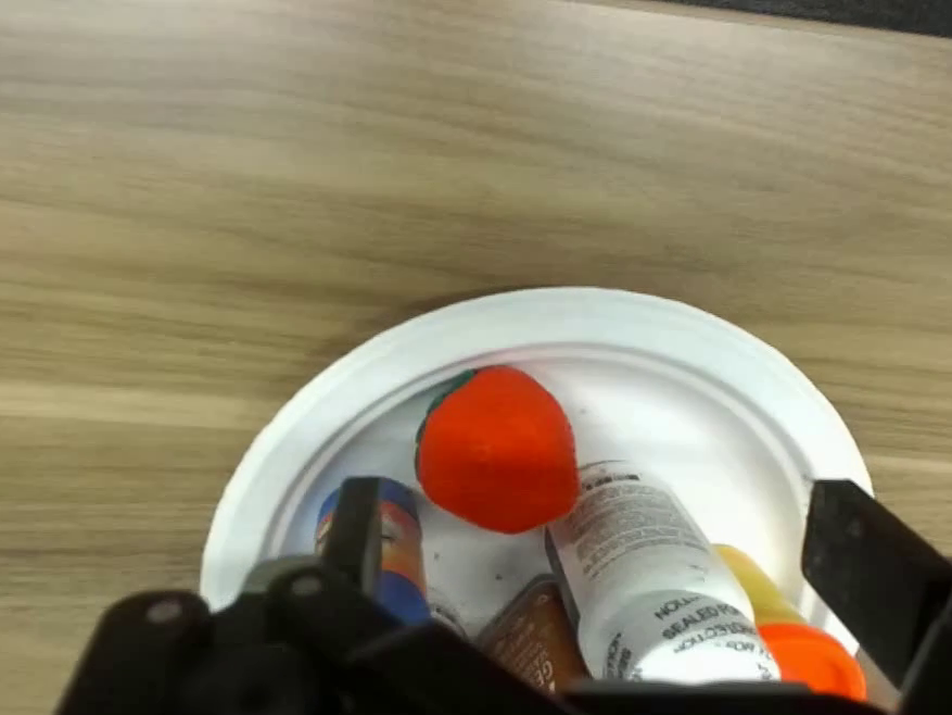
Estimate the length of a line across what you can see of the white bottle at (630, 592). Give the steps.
Physical span ≈ 4.0 cm
Endpoints: (578, 615), (718, 556)
Apparent span = √((718 - 578)² + (615 - 556)²) = 152 px
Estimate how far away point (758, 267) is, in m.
0.239
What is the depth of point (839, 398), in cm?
25.9
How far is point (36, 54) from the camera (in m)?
0.203
